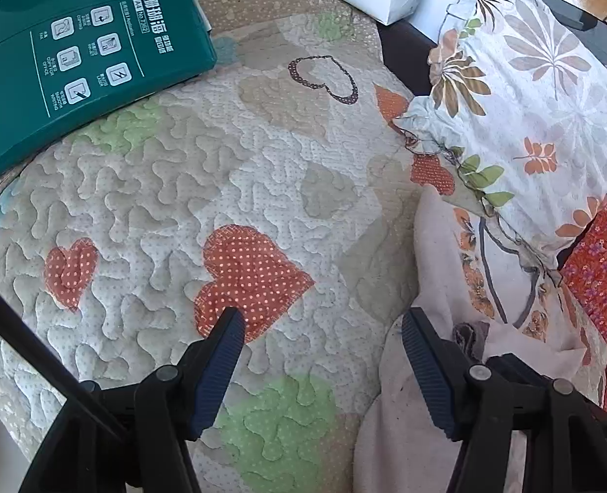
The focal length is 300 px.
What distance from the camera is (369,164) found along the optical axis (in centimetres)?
33.7

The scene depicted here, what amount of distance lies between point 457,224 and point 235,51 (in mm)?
370

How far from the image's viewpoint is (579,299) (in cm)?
50.7

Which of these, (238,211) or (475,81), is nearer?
(238,211)

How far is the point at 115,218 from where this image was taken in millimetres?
184

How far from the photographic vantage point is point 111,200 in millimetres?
186

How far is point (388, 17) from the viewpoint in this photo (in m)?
0.425

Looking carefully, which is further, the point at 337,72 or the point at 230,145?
the point at 337,72

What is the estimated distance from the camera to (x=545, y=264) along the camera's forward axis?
43.2 centimetres

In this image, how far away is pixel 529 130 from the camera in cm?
35.1

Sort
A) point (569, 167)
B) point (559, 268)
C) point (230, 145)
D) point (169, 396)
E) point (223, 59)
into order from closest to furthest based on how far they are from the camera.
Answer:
point (169, 396)
point (230, 145)
point (223, 59)
point (569, 167)
point (559, 268)

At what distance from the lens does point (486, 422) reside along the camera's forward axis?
0.167 feet

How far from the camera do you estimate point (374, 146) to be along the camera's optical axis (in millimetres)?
356

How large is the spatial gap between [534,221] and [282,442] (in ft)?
1.626

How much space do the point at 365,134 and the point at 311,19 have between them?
0.254m

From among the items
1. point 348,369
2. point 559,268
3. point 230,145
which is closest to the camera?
point 348,369

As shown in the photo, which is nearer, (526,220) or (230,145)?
(230,145)

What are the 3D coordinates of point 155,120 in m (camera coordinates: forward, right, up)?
(0.224, -0.130, 0.107)

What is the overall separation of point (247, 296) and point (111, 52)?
239mm

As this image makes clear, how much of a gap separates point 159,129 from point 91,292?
0.476ft

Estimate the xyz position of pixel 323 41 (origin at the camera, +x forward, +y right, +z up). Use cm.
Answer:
(43.0, 2.9, 34.9)

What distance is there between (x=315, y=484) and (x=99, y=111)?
0.333 m

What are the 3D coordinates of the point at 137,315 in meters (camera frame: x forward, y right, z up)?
(0.170, -0.108, -0.045)
